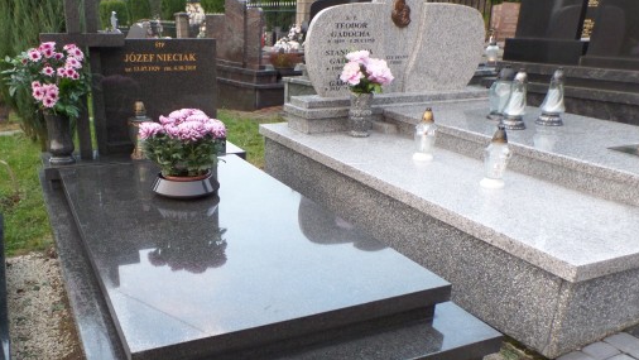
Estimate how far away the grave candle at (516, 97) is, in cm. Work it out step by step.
Endpoints: (517, 72), (514, 130)
Real size ≈ 34.0 cm
Size in pixels = √((517 − 514)² + (130 − 72)²) = 58 px
Focal length ≈ 540 px
Distance = focal length × real size ÷ size in pixels = 540 × 34.0 ÷ 58 = 316.6 cm
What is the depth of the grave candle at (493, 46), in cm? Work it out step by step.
Endpoints: (492, 31), (492, 66)
Real size ≈ 29.7 cm
Size in pixels = 66 − 31 = 35 px
Distance = focal length × real size ÷ size in pixels = 540 × 29.7 ÷ 35 = 458.2 cm
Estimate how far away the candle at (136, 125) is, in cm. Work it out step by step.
Endpoints: (141, 100), (133, 159)
Real size ≈ 31.0 cm
Size in pixels = √((141 − 133)² + (159 − 100)²) = 60 px
Distance = focal length × real size ÷ size in pixels = 540 × 31.0 ÷ 60 = 279.0 cm
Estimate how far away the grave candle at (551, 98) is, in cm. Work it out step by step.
Endpoints: (558, 68), (548, 126)
Real size ≈ 26.6 cm
Size in pixels = √((558 − 548)² + (126 − 68)²) = 59 px
Distance = focal length × real size ÷ size in pixels = 540 × 26.6 ÷ 59 = 243.5 cm
